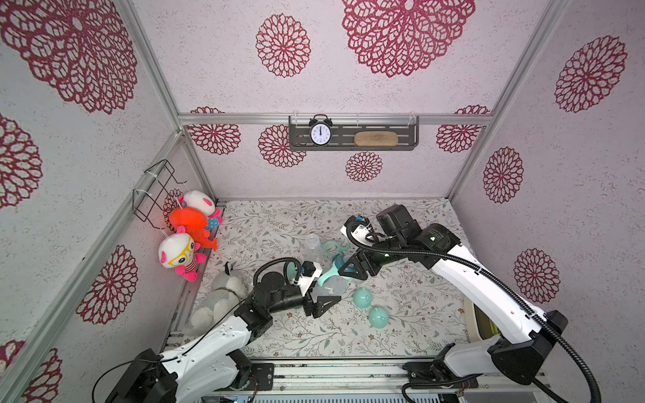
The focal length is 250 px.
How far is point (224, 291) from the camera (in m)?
0.83
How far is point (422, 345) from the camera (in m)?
0.82
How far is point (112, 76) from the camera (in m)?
0.67
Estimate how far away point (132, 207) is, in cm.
69.8
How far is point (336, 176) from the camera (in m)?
1.19
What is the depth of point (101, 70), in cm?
63.5
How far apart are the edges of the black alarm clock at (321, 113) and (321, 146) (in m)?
0.13
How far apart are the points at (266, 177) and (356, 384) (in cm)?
89.8
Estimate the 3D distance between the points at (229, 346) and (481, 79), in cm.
110.9
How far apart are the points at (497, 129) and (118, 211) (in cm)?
130.5
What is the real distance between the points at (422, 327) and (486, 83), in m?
0.87
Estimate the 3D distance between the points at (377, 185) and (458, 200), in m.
0.41
